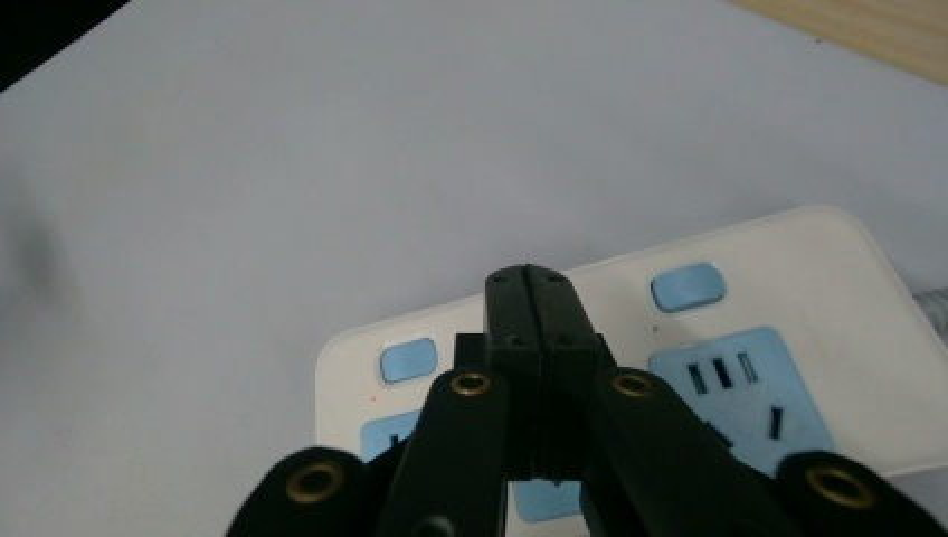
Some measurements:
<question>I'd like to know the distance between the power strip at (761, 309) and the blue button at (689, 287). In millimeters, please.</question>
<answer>18</answer>
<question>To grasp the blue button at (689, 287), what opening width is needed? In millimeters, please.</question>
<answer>11</answer>
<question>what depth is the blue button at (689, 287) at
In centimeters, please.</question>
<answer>13.5</answer>
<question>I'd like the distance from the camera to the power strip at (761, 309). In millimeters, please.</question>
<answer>128</answer>
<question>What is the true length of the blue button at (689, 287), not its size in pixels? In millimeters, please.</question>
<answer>19</answer>
